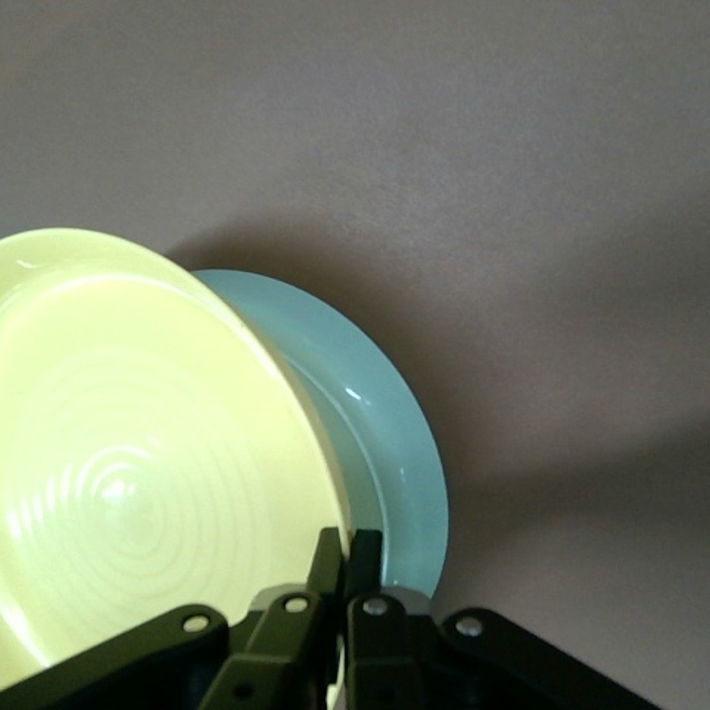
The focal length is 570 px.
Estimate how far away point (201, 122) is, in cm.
21.3
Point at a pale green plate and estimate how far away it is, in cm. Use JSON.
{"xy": [382, 429], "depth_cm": 20.3}
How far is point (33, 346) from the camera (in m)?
0.186
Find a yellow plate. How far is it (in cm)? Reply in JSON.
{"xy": [110, 460], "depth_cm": 18.6}
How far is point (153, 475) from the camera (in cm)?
18.2
